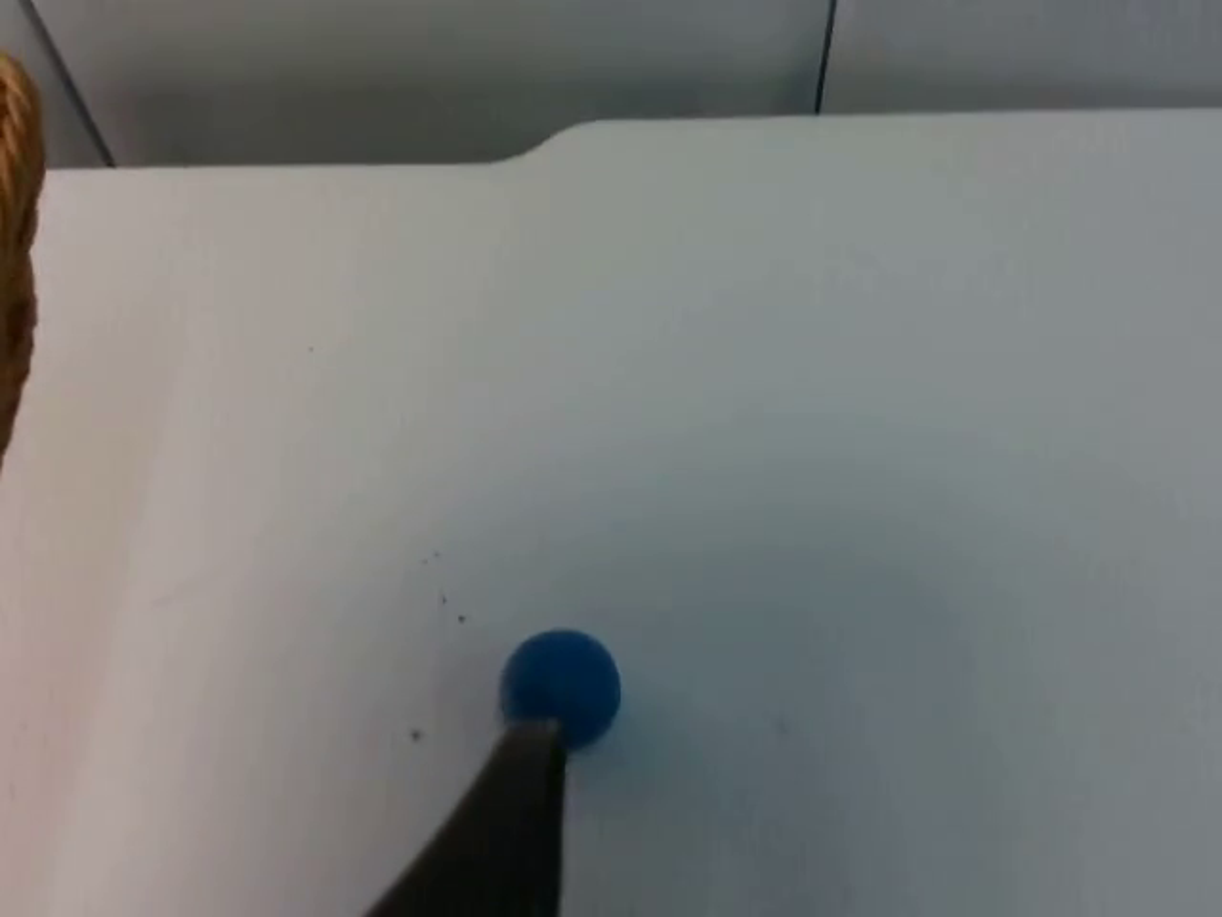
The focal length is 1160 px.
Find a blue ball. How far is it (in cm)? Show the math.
Pixel: (562, 677)
Endpoints: (509, 661), (617, 708)
Span in pixels = √((617 - 509)² + (708 - 661)²) = 118 px
True span ≈ 4.2 cm
Distance from the camera = focal length × true span / span in pixels = 1160 × 4.2 / 118 = 41.3 cm
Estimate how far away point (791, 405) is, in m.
0.503
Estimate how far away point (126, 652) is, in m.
0.454
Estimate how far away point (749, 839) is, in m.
0.411
